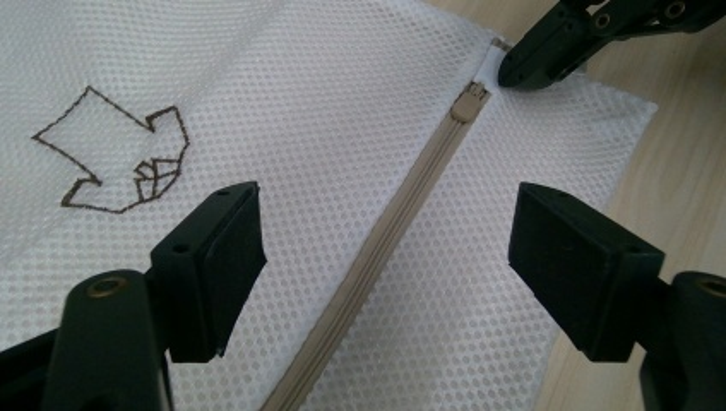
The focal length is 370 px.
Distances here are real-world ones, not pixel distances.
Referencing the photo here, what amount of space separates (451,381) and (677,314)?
9.4 cm

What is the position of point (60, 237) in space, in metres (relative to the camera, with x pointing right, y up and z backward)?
(-0.125, -0.013, -0.152)

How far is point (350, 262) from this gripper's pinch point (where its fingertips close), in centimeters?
5.0

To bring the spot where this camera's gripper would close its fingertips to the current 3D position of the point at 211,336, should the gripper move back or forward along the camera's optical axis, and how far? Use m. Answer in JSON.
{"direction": "back", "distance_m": 0.038}

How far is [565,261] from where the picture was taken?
8.4 cm

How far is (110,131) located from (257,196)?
0.117 m

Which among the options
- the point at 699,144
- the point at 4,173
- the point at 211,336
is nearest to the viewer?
the point at 211,336

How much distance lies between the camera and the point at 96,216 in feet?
0.511

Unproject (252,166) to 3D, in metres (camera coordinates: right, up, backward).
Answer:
(-0.049, 0.017, -0.166)

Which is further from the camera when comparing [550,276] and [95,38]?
[95,38]

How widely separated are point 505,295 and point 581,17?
11.7cm

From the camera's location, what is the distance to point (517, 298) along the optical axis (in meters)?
0.152

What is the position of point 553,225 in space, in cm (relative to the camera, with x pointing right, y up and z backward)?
(4.6, -0.5, -8.9)

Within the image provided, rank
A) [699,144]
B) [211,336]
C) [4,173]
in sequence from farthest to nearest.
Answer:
[699,144], [4,173], [211,336]

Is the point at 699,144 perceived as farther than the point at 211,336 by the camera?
Yes

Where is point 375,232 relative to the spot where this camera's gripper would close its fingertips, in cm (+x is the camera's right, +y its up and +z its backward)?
(-0.4, -0.9, -4.7)

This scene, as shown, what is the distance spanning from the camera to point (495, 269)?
156 mm

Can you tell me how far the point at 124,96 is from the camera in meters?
0.176

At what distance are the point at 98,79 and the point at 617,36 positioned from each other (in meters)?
0.230

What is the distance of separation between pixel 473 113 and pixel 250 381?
0.501 ft

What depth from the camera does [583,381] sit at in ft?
0.474

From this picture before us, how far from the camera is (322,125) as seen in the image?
0.572 ft

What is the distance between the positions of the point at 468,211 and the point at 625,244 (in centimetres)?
9.2

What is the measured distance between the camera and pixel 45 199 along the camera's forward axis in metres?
0.157

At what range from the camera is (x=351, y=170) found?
16.8cm

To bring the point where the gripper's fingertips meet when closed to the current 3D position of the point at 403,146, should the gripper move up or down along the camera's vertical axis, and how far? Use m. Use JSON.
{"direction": "up", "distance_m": 0.029}
